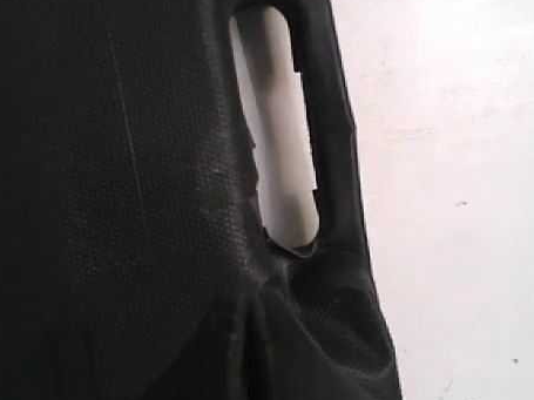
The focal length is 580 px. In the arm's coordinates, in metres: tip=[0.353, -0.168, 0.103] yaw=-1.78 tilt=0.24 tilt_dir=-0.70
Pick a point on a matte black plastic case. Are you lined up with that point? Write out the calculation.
Matte black plastic case: pixel (96, 336)
Spot straight below the gripper: (227, 275)
Offset right in the image: about -0.040 m
Offset up in the image: about -0.018 m
Image right, in the arm's axes = (cos(yaw), sin(yaw)) = (cos(-1.78), sin(-1.78)) = (-0.208, -0.978)
Image up, in the arm's axes = (-sin(yaw), cos(yaw)) = (0.978, -0.208)
Move = offset right * image right + offset up * image up = -0.040 * (-0.208, -0.978) + (-0.018) * (0.978, -0.208) = (-0.009, 0.043) m
New position = tip + move = (0.353, -0.168) + (-0.009, 0.043) = (0.344, -0.125) m
Distance to move = sqrt((-0.009)^2 + 0.043^2) = 0.044 m
Lined up (within 0.02 m)? 0.044 >= 0.02, so no
